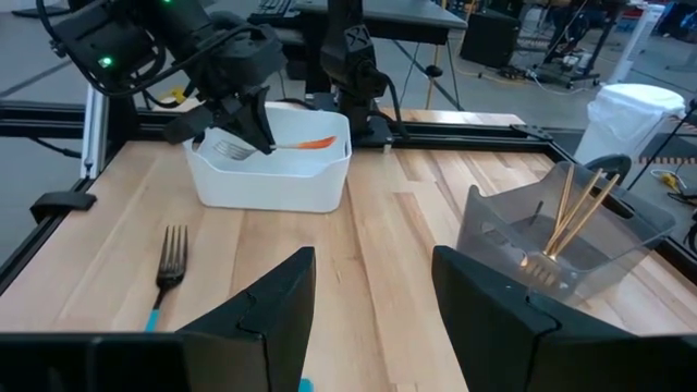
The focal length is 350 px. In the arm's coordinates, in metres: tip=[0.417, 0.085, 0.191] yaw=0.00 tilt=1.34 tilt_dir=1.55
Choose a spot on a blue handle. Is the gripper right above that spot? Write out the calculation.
Blue handle: pixel (154, 321)
Where the gripper would land: below the picture
Gap right in the picture: about -0.159 m
Gap up in the picture: about 0.111 m
Picture right, in the arm's axes = (cos(yaw), sin(yaw)) = (cos(0.00), sin(0.00)) = (1.000, 0.000)
Picture up, in the arm's axes = (-sin(yaw), cos(yaw)) = (0.000, 1.000)
Move = gap right * picture right + gap up * picture up = -0.159 * (1.000, 0.000) + 0.111 * (0.000, 1.000) = (-0.159, 0.111) m
Goal = tip + move = (0.417, 0.085) + (-0.159, 0.111) = (0.258, 0.196) m
Length of the move = sqrt((-0.159)^2 + 0.111^2) = 0.194 m
Lined up (within 0.02 m)? 0.194 >= 0.02, so no
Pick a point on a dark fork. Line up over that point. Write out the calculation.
Dark fork: pixel (175, 244)
Where the gripper would land: below the picture
Gap right in the picture: about -0.176 m
Gap up in the picture: about 0.204 m
Picture right, in the arm's axes = (cos(yaw), sin(yaw)) = (cos(0.00), sin(0.00)) = (1.000, 0.000)
Picture up, in the arm's axes = (-sin(yaw), cos(yaw)) = (0.000, 1.000)
Move = gap right * picture right + gap up * picture up = -0.176 * (1.000, 0.000) + 0.204 * (0.000, 1.000) = (-0.176, 0.204) m
Goal = tip + move = (0.417, 0.085) + (-0.176, 0.204) = (0.241, 0.289) m
Length of the move = sqrt((-0.176)^2 + 0.204^2) = 0.269 m
Lined up already (within 0.02 m)? 0.269 >= 0.02, so no
